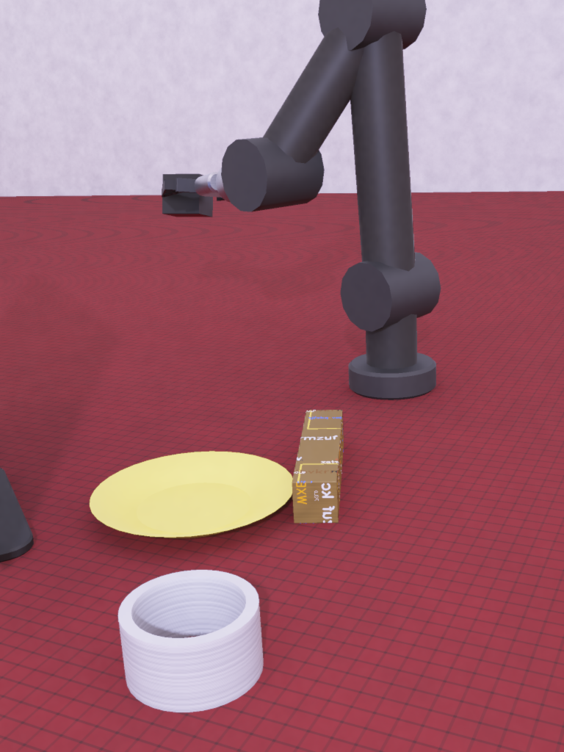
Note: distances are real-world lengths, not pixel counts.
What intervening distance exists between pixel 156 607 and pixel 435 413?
1.745 feet

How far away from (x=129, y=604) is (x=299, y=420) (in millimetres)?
495

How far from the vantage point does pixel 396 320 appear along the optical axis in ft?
3.598

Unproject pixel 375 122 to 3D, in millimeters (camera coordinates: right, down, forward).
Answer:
(111, -300, 1044)

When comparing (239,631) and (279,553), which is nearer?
(239,631)

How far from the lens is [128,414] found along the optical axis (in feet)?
3.663

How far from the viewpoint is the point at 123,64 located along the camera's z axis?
402.2 centimetres

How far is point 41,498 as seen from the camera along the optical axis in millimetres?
884

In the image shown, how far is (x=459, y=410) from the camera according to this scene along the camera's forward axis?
1.061 metres

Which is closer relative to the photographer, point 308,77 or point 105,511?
point 105,511

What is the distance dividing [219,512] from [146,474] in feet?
0.358

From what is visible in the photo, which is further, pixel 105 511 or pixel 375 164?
pixel 375 164

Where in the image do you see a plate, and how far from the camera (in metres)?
(192, 494), 0.862 metres

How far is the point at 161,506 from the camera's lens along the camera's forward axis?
0.840m

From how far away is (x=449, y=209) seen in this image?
2971mm

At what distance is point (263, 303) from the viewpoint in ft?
5.595

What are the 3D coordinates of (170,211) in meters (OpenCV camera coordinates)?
(-0.175, -0.257, 1.380)

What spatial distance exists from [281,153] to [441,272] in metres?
0.922
